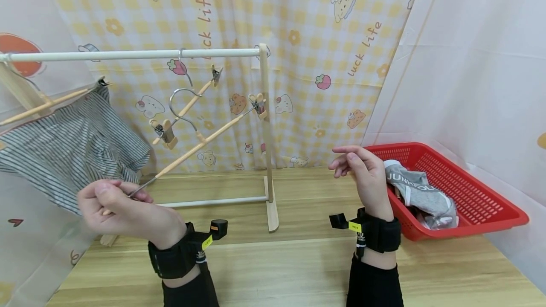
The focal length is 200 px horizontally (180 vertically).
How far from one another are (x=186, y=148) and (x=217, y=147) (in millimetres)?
106

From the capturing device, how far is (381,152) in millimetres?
692

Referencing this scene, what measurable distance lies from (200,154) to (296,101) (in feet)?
1.240

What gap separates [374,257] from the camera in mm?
321

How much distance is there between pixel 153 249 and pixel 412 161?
0.792 m

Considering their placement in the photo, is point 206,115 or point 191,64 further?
point 206,115

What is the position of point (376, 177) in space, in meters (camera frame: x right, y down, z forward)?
(0.159, 0.042, 0.314)

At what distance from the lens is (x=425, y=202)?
18.35 inches

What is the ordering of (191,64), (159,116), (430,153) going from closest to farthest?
(191,64) → (159,116) → (430,153)

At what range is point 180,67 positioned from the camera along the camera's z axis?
19.80 inches

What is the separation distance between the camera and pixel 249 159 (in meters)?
0.708

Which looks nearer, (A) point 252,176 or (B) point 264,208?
(B) point 264,208

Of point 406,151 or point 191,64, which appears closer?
point 191,64

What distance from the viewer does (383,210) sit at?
0.314 m

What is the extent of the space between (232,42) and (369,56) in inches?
14.09

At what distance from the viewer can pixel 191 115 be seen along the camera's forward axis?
590 millimetres

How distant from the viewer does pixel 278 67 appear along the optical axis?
544 mm

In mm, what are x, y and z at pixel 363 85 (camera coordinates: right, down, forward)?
(252, -216, 573)

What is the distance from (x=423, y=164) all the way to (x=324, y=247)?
465 mm

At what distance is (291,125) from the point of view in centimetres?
64.0

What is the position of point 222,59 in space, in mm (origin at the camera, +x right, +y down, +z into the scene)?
(-134, -259, 495)

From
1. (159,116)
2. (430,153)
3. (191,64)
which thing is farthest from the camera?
(430,153)

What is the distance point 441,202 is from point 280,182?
432 mm
